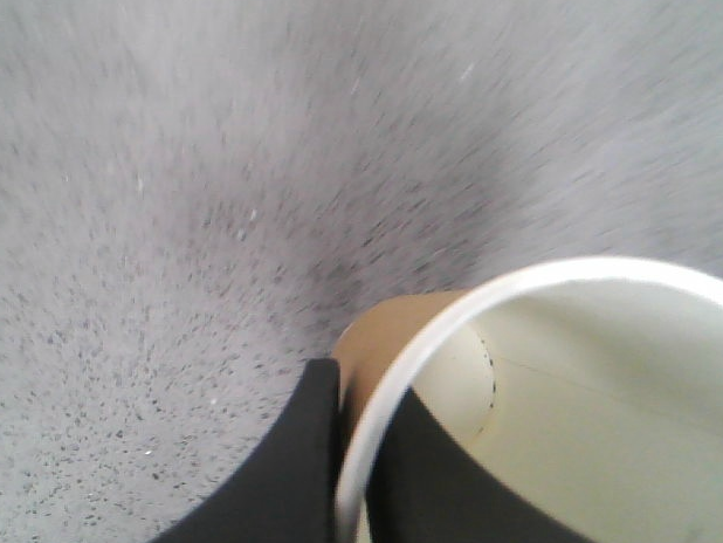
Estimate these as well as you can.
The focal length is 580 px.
| the spot at pixel 146,236 camera depth | 28 cm |
| line length the spot at pixel 146,236 to the spot at pixel 385,348 | 21 cm |
| excess range of the spot at pixel 647,141 relative to the spot at pixel 640,449 | 17 cm |
